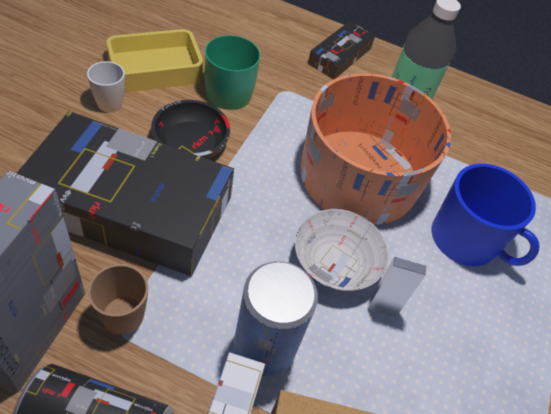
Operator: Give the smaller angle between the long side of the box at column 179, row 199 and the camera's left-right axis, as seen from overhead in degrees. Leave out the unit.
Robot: 18
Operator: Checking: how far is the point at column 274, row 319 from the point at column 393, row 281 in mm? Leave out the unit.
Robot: 160
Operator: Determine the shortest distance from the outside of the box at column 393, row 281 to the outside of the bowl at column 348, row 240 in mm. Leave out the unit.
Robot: 4
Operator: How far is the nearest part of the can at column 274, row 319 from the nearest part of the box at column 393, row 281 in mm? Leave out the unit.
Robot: 93
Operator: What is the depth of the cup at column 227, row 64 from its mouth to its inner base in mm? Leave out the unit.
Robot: 67
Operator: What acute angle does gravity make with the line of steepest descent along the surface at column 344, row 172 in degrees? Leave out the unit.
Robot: 2
